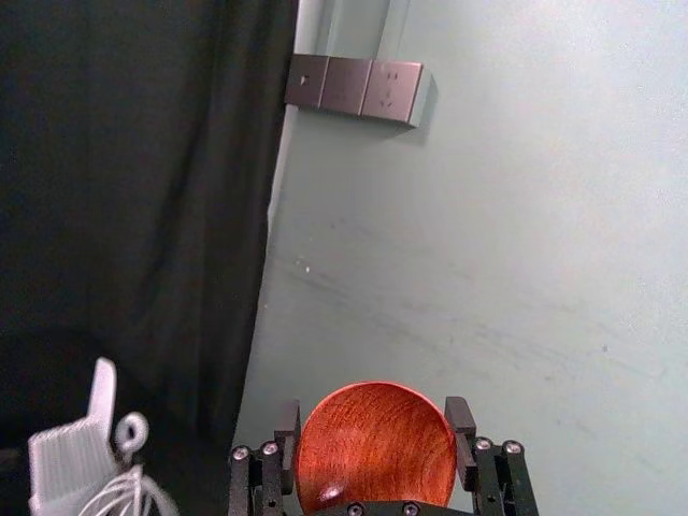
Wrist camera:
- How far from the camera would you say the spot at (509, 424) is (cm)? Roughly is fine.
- ~62 cm
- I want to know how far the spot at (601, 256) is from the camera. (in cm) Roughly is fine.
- ~54 cm
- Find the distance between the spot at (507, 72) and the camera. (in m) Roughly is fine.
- ~0.59 m
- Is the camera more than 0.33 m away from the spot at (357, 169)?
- yes
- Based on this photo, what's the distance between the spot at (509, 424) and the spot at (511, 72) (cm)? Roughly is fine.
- ~51 cm
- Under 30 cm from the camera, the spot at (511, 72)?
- no
